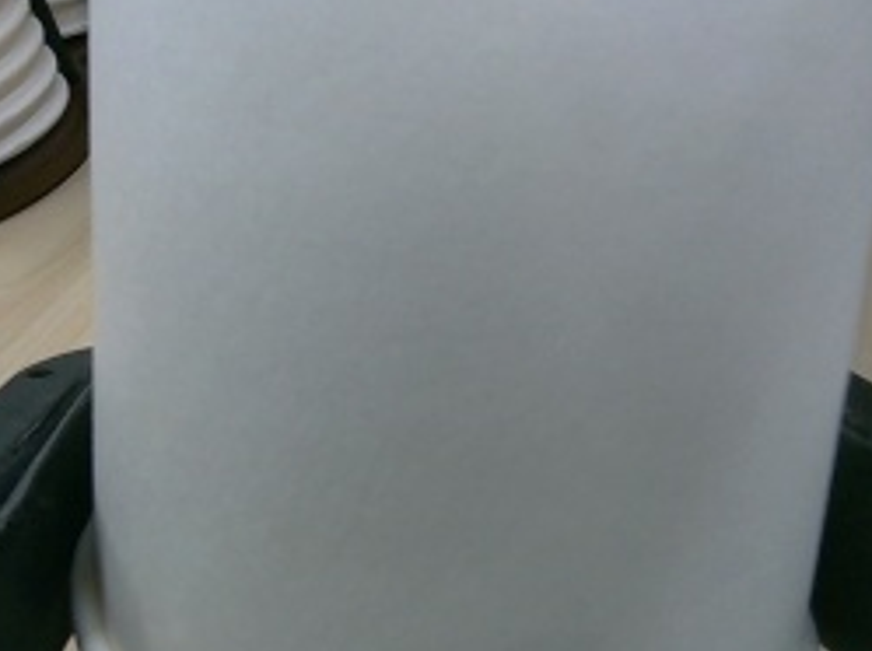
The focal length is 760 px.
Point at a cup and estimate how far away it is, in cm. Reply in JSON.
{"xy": [495, 292], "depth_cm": 5.3}
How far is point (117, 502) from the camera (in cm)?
7.0
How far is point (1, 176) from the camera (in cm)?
26.0
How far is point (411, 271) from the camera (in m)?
0.053
